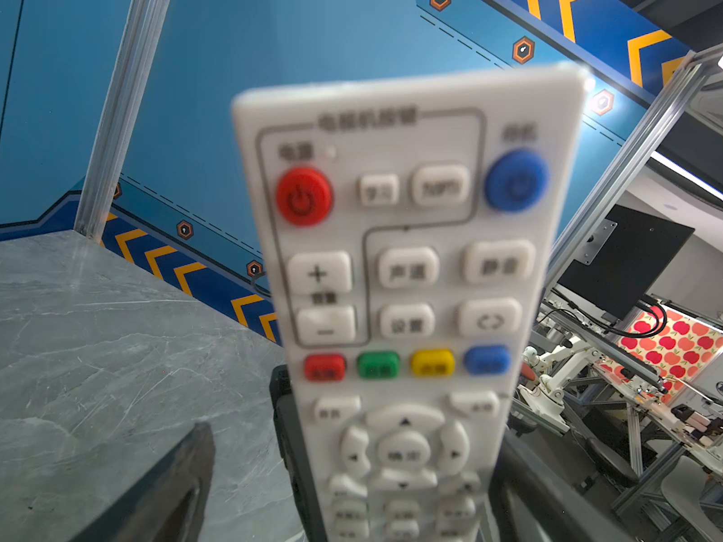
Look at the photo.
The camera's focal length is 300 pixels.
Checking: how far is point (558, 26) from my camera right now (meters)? approximately 0.603 m
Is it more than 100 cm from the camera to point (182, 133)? no
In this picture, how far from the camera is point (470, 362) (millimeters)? approximately 61 mm
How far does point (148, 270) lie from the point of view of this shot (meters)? approximately 0.776 m
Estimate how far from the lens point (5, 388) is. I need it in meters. approximately 0.365 m
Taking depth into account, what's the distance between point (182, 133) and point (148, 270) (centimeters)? approximately 34.1 cm
